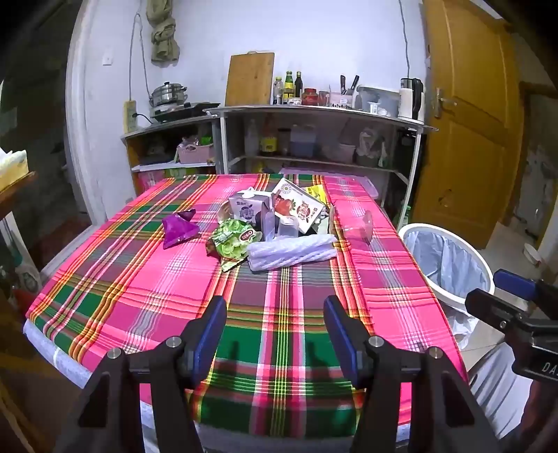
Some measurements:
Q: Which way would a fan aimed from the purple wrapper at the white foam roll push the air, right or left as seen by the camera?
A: right
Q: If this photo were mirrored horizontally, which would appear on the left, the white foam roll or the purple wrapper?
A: the white foam roll
